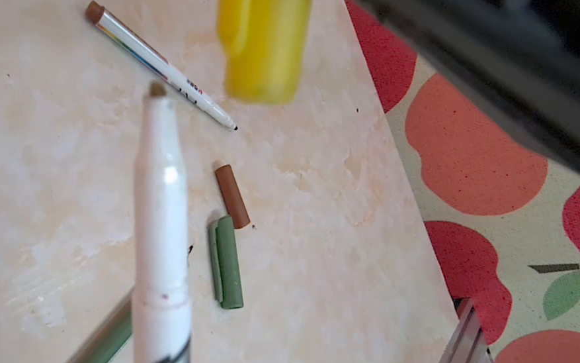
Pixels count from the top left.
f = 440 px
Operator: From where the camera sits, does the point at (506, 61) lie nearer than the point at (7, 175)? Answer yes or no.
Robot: yes
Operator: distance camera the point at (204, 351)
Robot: roughly 26 cm
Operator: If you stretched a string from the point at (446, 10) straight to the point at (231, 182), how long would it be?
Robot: roughly 26 cm
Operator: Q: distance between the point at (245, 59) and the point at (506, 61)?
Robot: roughly 3 cm
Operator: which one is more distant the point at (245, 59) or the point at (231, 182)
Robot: the point at (231, 182)
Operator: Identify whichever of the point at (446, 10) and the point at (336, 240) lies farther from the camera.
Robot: the point at (336, 240)
